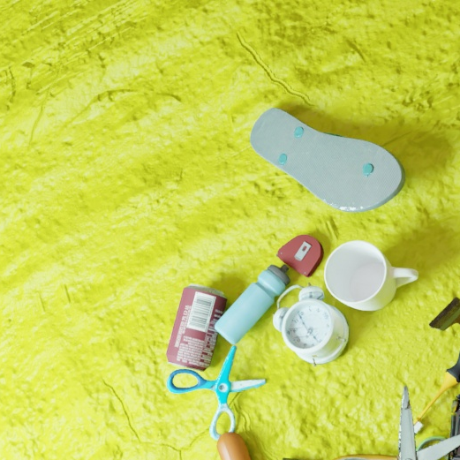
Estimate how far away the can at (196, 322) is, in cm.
112.8
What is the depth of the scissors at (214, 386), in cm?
110.2
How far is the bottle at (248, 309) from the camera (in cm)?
110.9
